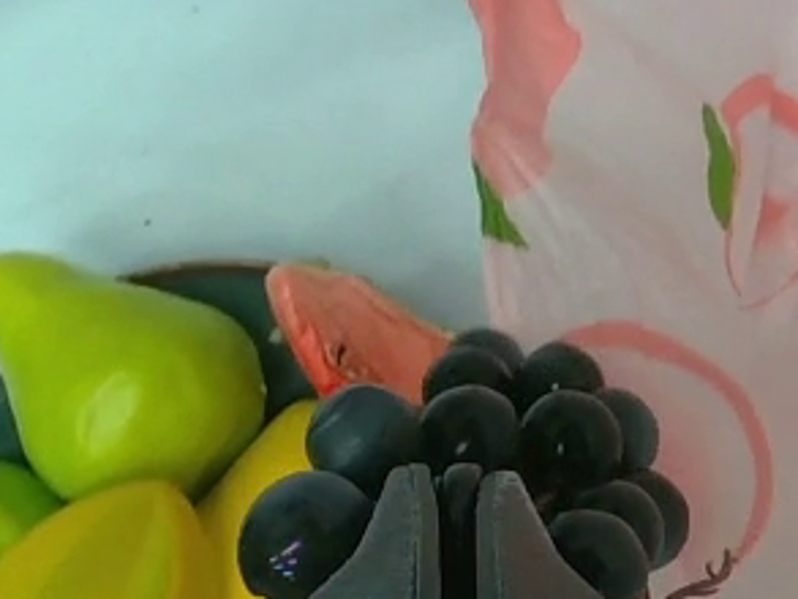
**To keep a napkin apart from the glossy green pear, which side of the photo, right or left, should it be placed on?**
Right.

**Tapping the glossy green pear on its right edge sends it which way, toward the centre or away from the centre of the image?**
Away from the centre.

